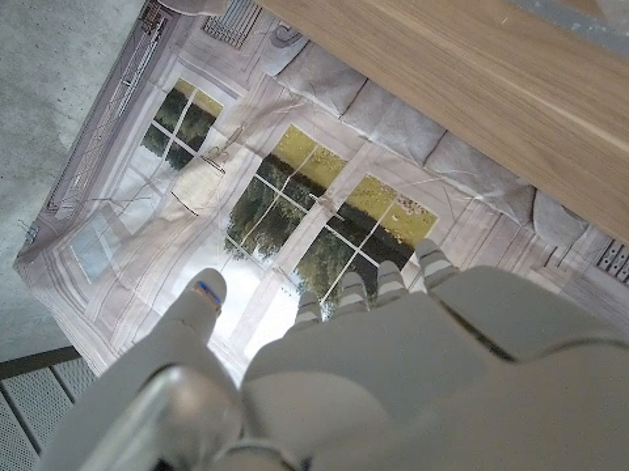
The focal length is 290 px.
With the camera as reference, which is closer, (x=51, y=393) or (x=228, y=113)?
(x=228, y=113)

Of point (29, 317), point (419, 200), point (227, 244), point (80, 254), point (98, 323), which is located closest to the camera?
point (419, 200)

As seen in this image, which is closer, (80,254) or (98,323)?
(98,323)

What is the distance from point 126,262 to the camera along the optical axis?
635mm

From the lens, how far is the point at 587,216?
18.71 inches

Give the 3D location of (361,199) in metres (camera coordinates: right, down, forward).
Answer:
(0.084, -0.060, 0.539)

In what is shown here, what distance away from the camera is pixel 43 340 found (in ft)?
4.160

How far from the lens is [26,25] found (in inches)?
27.05

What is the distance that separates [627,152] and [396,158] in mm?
291

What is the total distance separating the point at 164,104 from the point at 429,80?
0.628m

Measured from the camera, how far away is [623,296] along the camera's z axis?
461 mm

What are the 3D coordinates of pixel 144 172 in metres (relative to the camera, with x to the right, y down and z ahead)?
(-0.438, -0.150, 0.732)

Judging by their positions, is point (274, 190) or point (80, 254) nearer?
point (274, 190)

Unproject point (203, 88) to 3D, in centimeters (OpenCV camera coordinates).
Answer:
(-27.2, -33.0, 70.6)

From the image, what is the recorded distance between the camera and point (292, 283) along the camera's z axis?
20.37 inches

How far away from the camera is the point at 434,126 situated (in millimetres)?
556

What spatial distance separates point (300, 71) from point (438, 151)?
33.2 centimetres

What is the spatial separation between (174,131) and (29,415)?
123.6 centimetres

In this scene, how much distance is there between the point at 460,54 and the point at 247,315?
0.501 m

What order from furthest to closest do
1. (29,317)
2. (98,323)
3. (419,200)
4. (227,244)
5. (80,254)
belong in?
(29,317)
(80,254)
(98,323)
(227,244)
(419,200)

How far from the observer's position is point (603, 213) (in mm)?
446

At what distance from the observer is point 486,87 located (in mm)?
405

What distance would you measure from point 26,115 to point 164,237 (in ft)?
1.914
